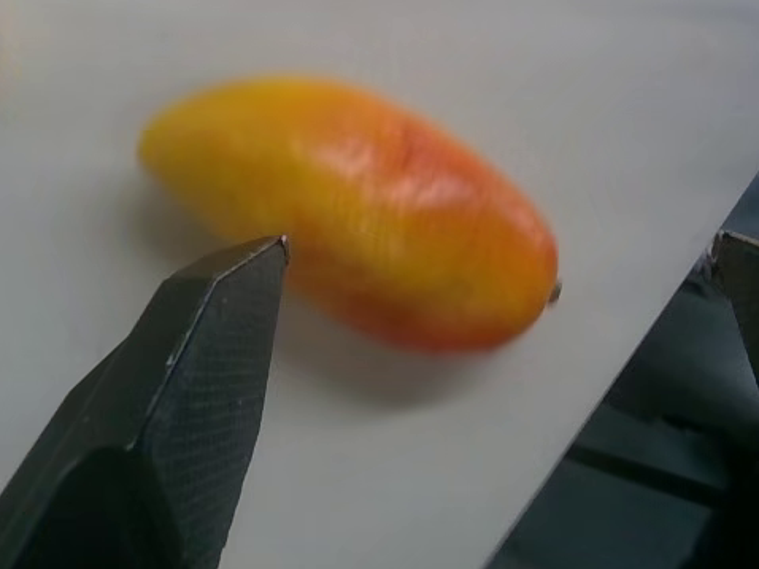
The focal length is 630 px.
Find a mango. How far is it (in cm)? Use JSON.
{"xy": [353, 213], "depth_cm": 14.6}
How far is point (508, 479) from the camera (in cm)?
17.9
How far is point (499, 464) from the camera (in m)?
0.180
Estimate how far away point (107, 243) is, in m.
0.158
